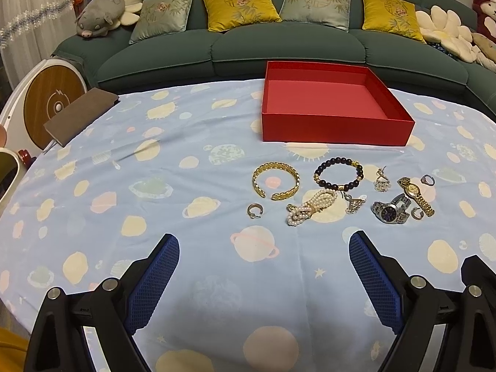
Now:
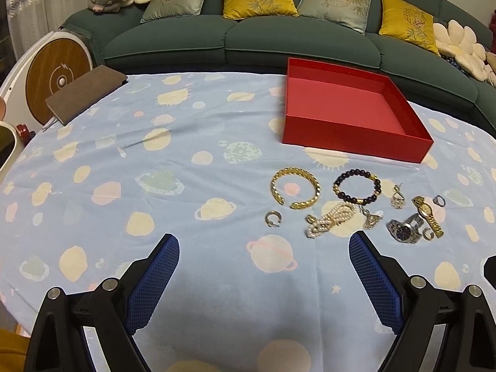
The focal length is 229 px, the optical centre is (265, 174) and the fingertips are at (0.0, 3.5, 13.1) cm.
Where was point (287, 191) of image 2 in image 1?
[269, 184]
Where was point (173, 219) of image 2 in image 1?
[164, 219]
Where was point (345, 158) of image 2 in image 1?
[326, 149]
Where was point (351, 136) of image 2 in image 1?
[330, 126]
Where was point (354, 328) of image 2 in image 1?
[340, 312]
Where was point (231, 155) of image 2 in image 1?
[215, 158]
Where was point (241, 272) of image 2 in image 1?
[226, 262]
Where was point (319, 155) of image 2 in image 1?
[299, 148]
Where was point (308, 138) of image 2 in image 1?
[287, 133]
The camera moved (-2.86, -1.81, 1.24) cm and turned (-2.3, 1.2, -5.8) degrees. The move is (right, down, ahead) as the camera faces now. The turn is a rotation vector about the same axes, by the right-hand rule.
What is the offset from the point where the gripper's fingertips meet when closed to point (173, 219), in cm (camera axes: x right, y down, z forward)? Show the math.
Same point in image 1: (164, 219)
Lens distortion: small
With the camera's turn undone = (164, 219) rotated by (2.3, -1.2, 5.8) degrees = (155, 199)
Shift in y = 199 - 219 = -20 px
Pixels from centre = 199 - 174 = 25 px
Depth = (focal length * move down - pixels from centre * move ahead) / shift = (229 * (-1.81) - 25 * 1.24) / (-20) = (-414.49 - 31) / (-20) = -445.49 / (-20) = 22.3 cm
Right of the camera ~ -9.6 cm
Down from the camera ~ 4.7 cm
From the fingertips = (right, down, depth) - fingertips = (-9.6, 4.7, 22.3) - (0.0, 3.5, 13.1) = (-9.6, 1.2, 9.2) cm
Would closing now pinch that exact spot? no
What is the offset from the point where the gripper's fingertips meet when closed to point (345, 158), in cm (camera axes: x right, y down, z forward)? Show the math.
Same point in image 1: (326, 149)
Lens distortion: too large to triangulate
Depth ~ 30.6 cm
Right of the camera ~ 11.2 cm
Down from the camera ~ -2.2 cm
From the fingertips = (right, down, depth) - fingertips = (11.2, -2.2, 30.6) - (0.0, 3.5, 13.1) = (11.2, -5.7, 17.5) cm
Would closing now pinch that exact spot? no
